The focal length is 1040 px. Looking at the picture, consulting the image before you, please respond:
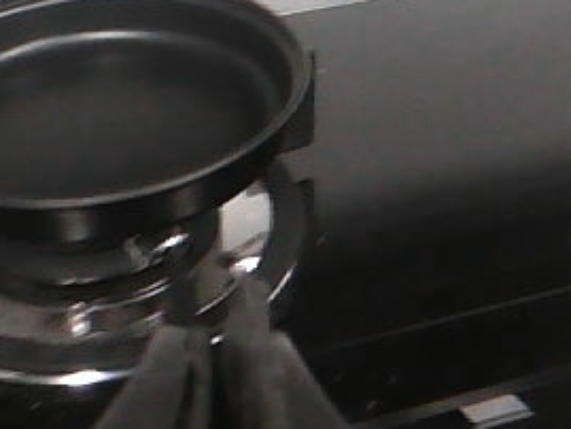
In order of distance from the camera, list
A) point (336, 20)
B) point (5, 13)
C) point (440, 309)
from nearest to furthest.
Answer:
point (440, 309), point (5, 13), point (336, 20)

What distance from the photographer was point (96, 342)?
37.7 centimetres

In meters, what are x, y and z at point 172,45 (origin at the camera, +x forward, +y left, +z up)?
(0.442, 0.048, 0.073)

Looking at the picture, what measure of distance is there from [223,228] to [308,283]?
1.73 inches

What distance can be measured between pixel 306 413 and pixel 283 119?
262 mm

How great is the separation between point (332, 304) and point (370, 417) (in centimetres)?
5.6

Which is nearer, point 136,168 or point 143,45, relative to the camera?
point 136,168

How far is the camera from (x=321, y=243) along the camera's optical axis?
436 millimetres

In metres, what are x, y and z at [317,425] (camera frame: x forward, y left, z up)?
(0.095, -0.003, -0.019)

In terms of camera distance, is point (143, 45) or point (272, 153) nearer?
point (272, 153)

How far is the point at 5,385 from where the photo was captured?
1.222 ft

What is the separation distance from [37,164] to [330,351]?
0.426ft

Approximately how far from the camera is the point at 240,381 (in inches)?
4.30

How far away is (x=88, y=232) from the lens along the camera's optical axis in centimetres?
33.2

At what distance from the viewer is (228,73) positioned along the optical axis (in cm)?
42.3

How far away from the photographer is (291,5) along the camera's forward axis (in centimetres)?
62.8

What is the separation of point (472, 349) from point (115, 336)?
0.130m

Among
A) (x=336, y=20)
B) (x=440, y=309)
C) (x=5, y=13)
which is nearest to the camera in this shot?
(x=440, y=309)

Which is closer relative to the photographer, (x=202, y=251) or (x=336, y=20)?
(x=202, y=251)

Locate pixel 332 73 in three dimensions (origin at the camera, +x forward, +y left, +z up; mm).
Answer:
(556, -25, 76)

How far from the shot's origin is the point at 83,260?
381mm

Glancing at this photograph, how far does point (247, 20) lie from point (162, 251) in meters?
0.106

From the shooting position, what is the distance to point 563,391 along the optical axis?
37.0 cm
